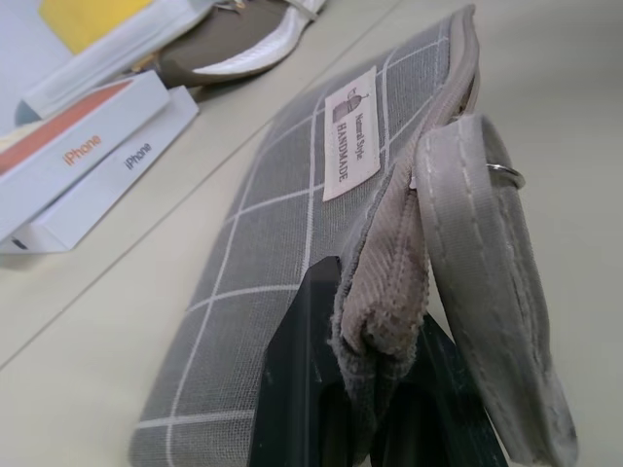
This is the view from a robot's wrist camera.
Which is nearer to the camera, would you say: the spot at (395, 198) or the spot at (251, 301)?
The spot at (395, 198)

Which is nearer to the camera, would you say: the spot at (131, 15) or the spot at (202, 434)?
The spot at (202, 434)

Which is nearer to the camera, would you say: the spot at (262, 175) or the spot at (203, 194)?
The spot at (262, 175)

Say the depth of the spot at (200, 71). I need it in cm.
About 36.5 centimeters

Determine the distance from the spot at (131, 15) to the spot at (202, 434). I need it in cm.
About 41.2 centimeters

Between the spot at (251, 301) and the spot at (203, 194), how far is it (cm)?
About 15.4 centimeters

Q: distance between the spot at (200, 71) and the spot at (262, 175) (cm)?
About 24.5 centimeters

